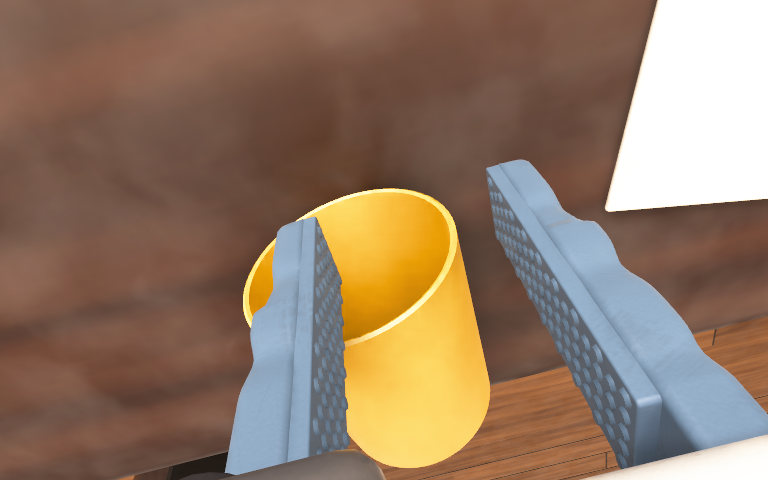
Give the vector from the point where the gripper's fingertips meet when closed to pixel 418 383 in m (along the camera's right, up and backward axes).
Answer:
(0.025, -0.040, -0.006)

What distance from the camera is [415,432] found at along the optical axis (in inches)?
6.19

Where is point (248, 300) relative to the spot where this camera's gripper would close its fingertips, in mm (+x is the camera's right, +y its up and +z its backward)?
(-27, -17, -15)

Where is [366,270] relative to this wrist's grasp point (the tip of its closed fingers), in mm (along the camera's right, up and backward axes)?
(8, -11, -59)

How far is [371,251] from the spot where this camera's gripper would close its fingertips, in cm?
5.5

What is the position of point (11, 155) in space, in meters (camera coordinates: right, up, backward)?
(-0.121, 0.027, -0.158)

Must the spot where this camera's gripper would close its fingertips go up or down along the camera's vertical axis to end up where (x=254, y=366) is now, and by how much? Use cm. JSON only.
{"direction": "down", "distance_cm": 2.2}

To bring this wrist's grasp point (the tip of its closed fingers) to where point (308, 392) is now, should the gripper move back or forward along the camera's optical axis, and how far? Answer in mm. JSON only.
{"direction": "back", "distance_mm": 55}

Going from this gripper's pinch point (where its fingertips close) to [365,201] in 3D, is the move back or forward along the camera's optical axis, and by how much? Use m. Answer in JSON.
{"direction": "forward", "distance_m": 0.041}

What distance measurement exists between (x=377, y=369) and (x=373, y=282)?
0.07m

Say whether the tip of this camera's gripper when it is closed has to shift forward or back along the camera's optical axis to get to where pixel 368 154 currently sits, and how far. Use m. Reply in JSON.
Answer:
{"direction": "forward", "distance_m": 0.034}

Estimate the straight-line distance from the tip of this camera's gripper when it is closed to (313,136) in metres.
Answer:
0.05

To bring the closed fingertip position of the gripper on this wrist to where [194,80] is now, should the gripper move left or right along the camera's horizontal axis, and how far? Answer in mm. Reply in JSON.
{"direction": "left", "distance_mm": 44}

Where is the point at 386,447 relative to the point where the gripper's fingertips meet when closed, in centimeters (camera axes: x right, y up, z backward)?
(1.6, -6.9, -2.9)

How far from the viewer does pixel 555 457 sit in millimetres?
1684

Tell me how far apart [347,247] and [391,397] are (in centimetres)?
6.5

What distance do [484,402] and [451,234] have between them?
73 mm

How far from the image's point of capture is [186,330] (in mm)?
206

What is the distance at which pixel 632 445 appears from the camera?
0.235ft

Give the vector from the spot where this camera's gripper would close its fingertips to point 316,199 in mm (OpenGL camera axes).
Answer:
(-10, 16, -41)
